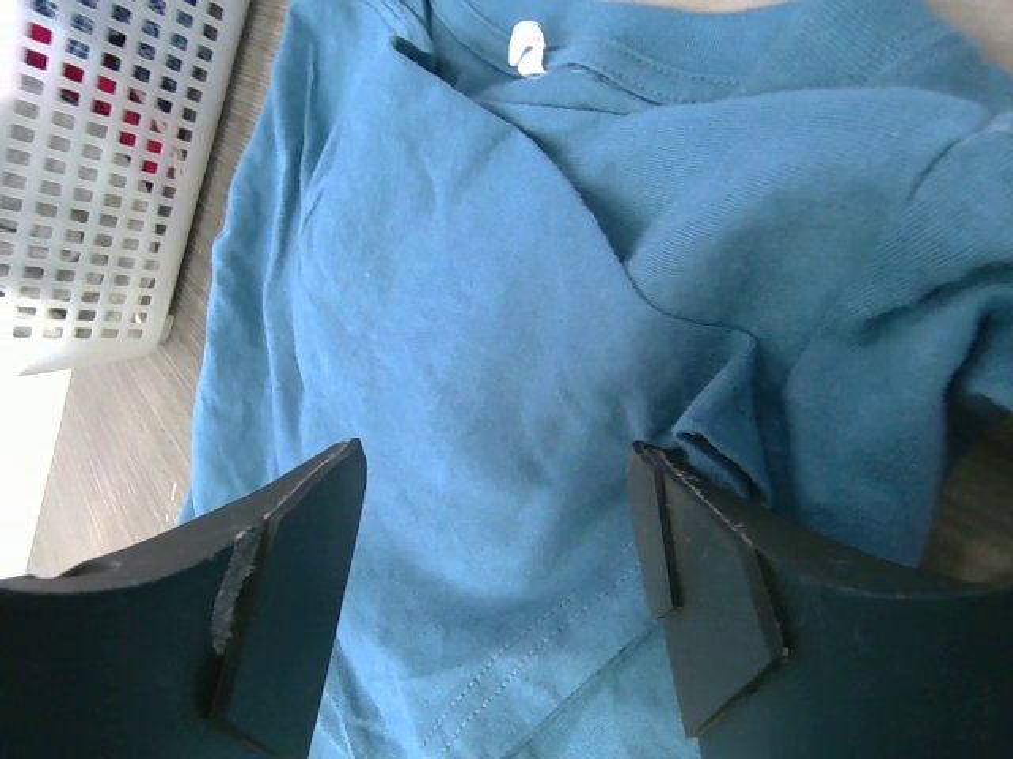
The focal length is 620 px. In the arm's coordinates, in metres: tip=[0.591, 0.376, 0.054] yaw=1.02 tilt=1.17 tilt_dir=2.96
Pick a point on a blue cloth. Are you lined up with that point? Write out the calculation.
Blue cloth: at (719, 241)
Going straight down, the gripper lands at: (529, 455)
Gap right in the image ≈ 0.053 m
Gap up in the image ≈ 0.043 m
Image right, in the arm's axes = (cos(yaw), sin(yaw)) = (cos(1.02), sin(1.02)) = (0.523, 0.852)
Image up, in the arm's axes = (-sin(yaw), cos(yaw)) = (-0.852, 0.523)
Move = gap right · image right + gap up · image up = 0.053 · (0.523, 0.852) + 0.043 · (-0.852, 0.523) = (-0.009, 0.068) m
New position = tip + move = (0.591, 0.376) + (-0.009, 0.068) = (0.582, 0.444) m
Length of the move = √((-0.009)² + 0.068²) = 0.069 m
Lined up (within 0.02 m)? 0.069 ≥ 0.02, so no
